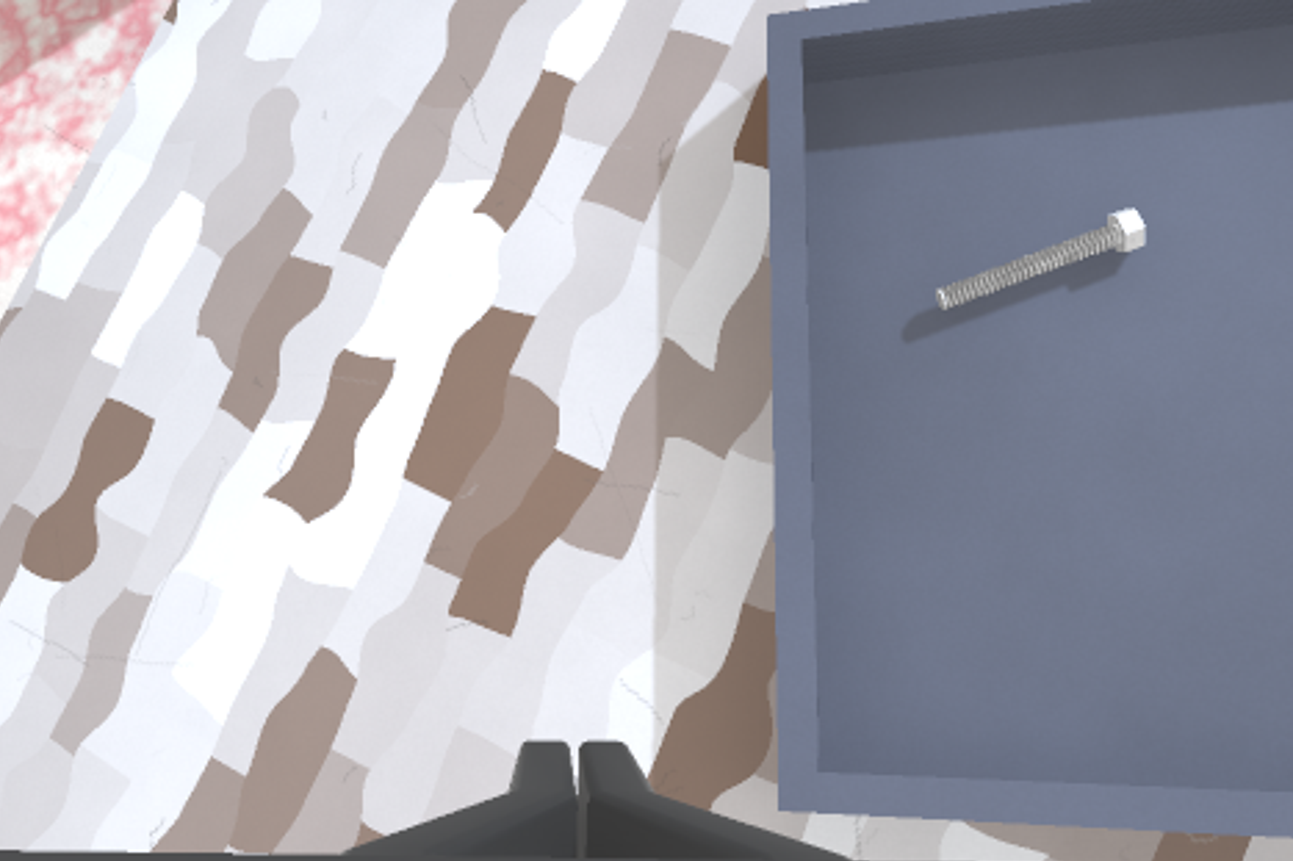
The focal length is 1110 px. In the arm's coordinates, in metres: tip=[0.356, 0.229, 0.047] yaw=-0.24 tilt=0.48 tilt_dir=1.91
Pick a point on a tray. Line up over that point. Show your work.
Tray: pixel (1086, 416)
Where the gripper would land: (627, 811)
Offset right in the picture ~ 0.077 m
Offset up in the picture ~ 0.063 m
Picture right, in the arm's axes = (cos(yaw), sin(yaw)) = (cos(-0.24), sin(-0.24)) = (0.971, -0.238)
Picture up, in the arm's axes = (-sin(yaw), cos(yaw)) = (0.238, 0.971)
Move = offset right * picture right + offset up * picture up = 0.077 * (0.971, -0.238) + 0.063 * (0.238, 0.971) = (0.090, 0.043) m
Goal = tip + move = (0.356, 0.229) + (0.090, 0.043) = (0.446, 0.272) m
Length of the move = sqrt(0.090**2 + 0.043**2) = 0.100 m
Lined up before the move (within 0.02 m)? 0.100 >= 0.02, so no
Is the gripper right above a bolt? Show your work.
Bolt: pixel (1108, 236)
Where the gripper would land: (627, 811)
Offset right in the picture ~ 0.082 m
Offset up in the picture ~ 0.093 m
Picture right, in the arm's axes = (cos(yaw), sin(yaw)) = (cos(-0.24), sin(-0.24)) = (0.971, -0.238)
Picture up, in the arm's axes = (-sin(yaw), cos(yaw)) = (0.238, 0.971)
Move = offset right * picture right + offset up * picture up = 0.082 * (0.971, -0.238) + 0.093 * (0.238, 0.971) = (0.102, 0.071) m
Goal = tip + move = (0.356, 0.229) + (0.102, 0.071) = (0.458, 0.300) m
Length of the move = sqrt(0.102**2 + 0.071**2) = 0.124 m
Lined up (within 0.02 m)? 0.124 >= 0.02, so no
